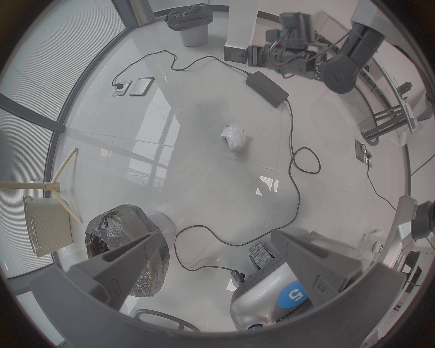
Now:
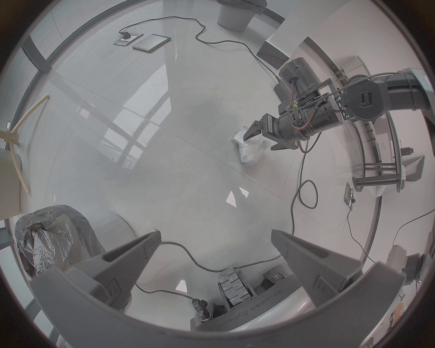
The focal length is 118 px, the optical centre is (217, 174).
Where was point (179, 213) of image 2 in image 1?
[198, 199]
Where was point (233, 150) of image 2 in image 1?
[225, 145]
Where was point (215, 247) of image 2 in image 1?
[231, 221]
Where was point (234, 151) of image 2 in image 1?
[225, 145]
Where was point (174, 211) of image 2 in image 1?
[194, 199]
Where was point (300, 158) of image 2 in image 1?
[287, 131]
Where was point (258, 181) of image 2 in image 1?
[252, 162]
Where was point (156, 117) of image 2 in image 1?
[166, 140]
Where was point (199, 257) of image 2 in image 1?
[221, 230]
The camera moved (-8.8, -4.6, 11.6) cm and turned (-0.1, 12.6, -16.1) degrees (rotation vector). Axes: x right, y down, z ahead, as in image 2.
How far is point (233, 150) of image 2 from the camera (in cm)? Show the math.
In image 1: (225, 145)
Lens distortion: small
With the camera's turn undone = (225, 145) rotated by (0.1, -12.6, 16.1) degrees = (207, 144)
Disparity in x = 207 - 233 = -26 px
Pixels from centre = 207 - 217 = -10 px
Depth = (focal length * move right - pixels from centre * move ahead) / disparity = (118 * (-8.8) - (-10) * 11.6) / (-26) = (-1038.4 - (-116)) / (-26) = -922.4 / (-26) = 35.5 cm
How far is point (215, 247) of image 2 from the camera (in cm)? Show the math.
In image 1: (231, 221)
Lens distortion: too large to triangulate
Depth ~ 32.4 cm
